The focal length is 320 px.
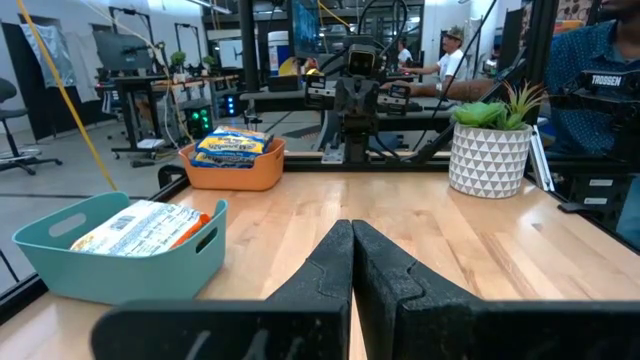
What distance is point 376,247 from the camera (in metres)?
0.083

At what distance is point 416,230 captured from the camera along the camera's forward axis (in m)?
0.485

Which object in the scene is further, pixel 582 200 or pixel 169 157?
pixel 169 157

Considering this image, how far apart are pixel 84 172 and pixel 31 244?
3.924 metres

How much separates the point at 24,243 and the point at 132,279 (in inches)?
4.78

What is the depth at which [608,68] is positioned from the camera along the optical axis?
0.776 meters

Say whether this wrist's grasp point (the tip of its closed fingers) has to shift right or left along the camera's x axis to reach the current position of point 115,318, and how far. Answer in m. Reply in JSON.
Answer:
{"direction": "left", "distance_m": 0.033}

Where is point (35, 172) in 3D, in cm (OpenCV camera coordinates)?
(-313.6, -11.8, 350.0)

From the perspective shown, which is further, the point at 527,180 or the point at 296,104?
the point at 296,104

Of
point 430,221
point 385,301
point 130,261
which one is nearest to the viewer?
point 385,301

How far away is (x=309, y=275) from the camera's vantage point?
0.224 feet

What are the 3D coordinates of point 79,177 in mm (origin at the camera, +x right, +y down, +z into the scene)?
(-2539, -61, 3350)

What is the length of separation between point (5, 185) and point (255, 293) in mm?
4150

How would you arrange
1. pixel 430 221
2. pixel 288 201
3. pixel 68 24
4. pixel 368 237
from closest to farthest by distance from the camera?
pixel 368 237 → pixel 430 221 → pixel 288 201 → pixel 68 24

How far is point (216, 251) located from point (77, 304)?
0.512ft

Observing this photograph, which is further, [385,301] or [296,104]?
[296,104]

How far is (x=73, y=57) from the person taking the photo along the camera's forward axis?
4.737 metres

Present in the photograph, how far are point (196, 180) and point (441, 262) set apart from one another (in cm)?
48.9

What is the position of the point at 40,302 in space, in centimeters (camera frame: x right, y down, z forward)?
(-31.4, 13.3, 35.7)

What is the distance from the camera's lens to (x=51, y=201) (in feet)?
9.096

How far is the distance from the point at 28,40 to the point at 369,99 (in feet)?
19.091

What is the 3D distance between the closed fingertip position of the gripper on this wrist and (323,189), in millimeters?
541

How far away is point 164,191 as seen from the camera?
2.040ft

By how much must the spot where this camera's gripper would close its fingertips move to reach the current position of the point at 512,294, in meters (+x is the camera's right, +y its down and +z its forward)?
(0.194, 0.100, 0.235)

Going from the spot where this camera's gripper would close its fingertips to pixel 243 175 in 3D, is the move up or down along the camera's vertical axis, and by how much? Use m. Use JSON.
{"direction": "up", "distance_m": 0.034}

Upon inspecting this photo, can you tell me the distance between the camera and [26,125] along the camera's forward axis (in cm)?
438.0

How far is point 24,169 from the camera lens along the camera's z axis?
11.538ft
